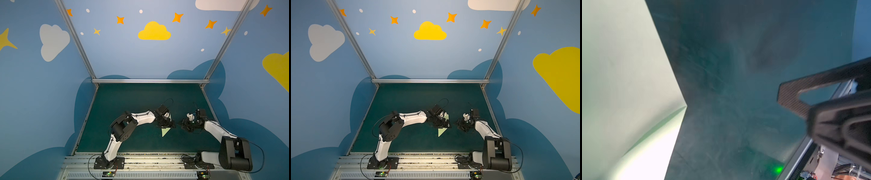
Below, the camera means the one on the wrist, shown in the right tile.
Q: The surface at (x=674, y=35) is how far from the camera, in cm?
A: 9.8
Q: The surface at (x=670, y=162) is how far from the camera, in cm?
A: 11.7
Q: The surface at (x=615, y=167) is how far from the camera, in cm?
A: 9.0
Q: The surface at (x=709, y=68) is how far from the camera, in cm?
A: 12.3
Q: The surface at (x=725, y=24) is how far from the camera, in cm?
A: 12.5
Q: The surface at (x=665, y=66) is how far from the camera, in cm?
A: 9.8
